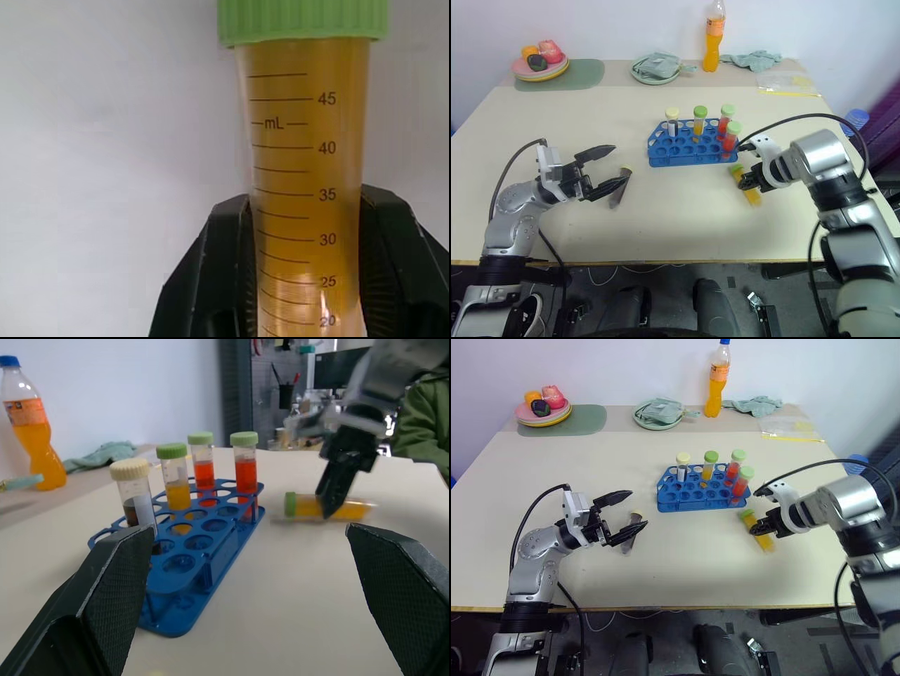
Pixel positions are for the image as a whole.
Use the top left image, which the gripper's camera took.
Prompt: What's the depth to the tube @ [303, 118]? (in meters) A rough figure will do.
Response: Estimated at 0.08 meters.

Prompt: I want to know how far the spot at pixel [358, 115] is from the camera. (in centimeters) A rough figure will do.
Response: Depth: 8 centimeters.

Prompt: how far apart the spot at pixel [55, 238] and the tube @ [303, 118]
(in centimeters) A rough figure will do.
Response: Somewhere around 9 centimeters.

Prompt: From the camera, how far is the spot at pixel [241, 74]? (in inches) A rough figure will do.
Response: I'd estimate 3 inches.

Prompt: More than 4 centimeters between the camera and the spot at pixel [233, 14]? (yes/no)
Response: Yes

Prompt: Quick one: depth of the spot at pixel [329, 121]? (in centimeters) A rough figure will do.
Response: Depth: 8 centimeters.

